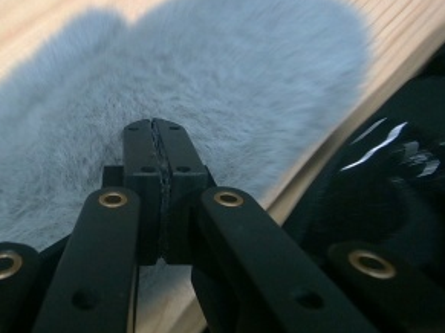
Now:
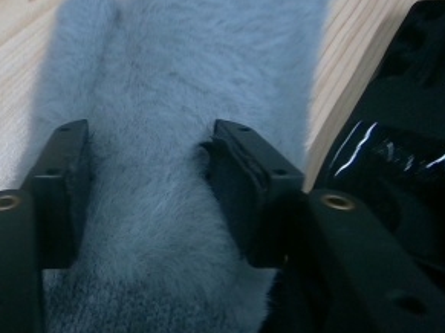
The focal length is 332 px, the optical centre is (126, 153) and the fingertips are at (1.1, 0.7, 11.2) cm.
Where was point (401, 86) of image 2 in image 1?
[441, 88]
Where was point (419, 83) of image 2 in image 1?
out of view
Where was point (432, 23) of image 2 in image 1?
out of view
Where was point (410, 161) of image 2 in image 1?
[434, 164]
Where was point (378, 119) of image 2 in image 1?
[408, 119]
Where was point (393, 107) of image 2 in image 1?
[428, 108]
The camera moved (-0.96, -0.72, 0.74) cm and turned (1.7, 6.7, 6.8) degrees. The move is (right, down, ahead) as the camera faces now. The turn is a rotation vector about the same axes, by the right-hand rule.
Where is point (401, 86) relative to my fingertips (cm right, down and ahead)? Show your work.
Same point in image 1: (441, 88)
Lens distortion: small
Without the rotation = (441, 88) rotated by (-1.7, -6.7, -6.8) degrees = (365, 73)
Shift in x = 365 − 401 = -36 px
Pixels from centre = 365 − 126 = 239 px
Depth = (focal length × move right − pixels from centre × move ahead) ÷ shift = (332 × (-0.96) − 239 × 0.74) ÷ (-36) = (-318.72 − 176.86) ÷ (-36) = -495.58 ÷ (-36) = 13.8 cm
Right of the camera = (x − centre x) × depth ÷ focal length = (401 − 126) × 13.8 ÷ 332 = 11.4 cm
Down from the camera = (y − centre y) × depth ÷ focal length = (86 − 153) × 13.8 ÷ 332 = -2.8 cm
From the fingertips = (right, down, depth) − fingertips = (11.4, -2.8, 13.8) − (1.1, 0.7, 11.2) = (10.3, -3.5, 2.6) cm
Between the fingers? no
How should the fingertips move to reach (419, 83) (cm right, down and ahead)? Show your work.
Same point in image 1: out of view, so can't triangulate
Depth by eye ≈ 13.0 cm
Right of the camera = (x − centre x) × depth ÷ focal length = (419 − 126) × 13.0 ÷ 332 = 11.5 cm
Down from the camera = (y − centre y) × depth ÷ focal length = (83 − 153) × 13.0 ÷ 332 = -2.7 cm
From the fingertips = (right, down, depth) − fingertips = (11.5, -2.7, 13.0) − (1.1, 0.7, 11.2) = (10.4, -3.4, 1.8) cm
Between the fingers? no
